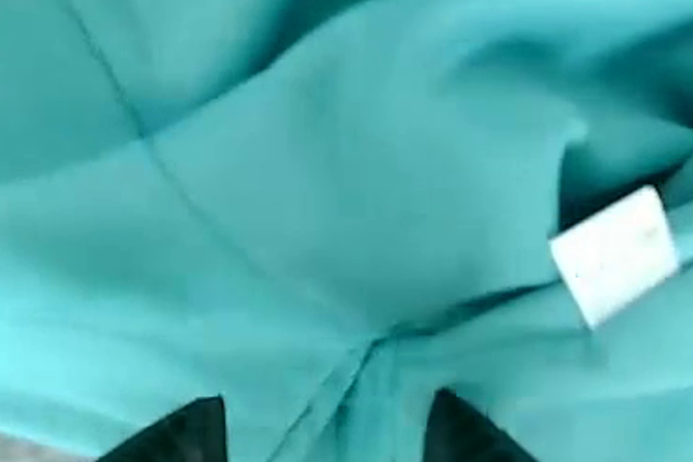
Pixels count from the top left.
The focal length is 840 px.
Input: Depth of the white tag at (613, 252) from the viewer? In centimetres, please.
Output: Around 13.5 centimetres.
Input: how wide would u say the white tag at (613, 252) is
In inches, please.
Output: Around 0.7 inches.
